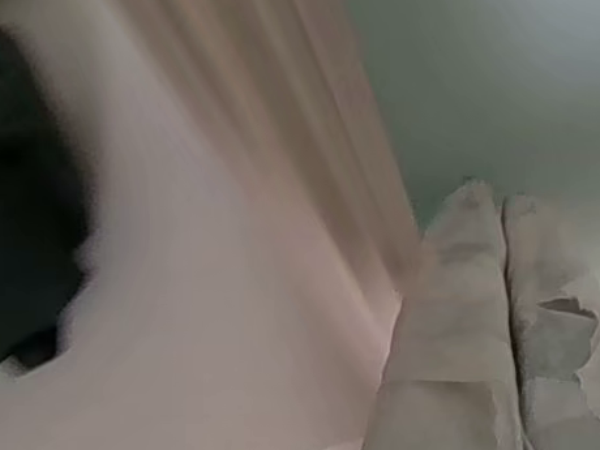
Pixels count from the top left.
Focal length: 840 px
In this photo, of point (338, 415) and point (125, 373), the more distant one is point (125, 373).
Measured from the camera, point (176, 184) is 626 millimeters away.
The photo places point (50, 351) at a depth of 534 millimeters.
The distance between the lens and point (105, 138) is 674 millimeters.
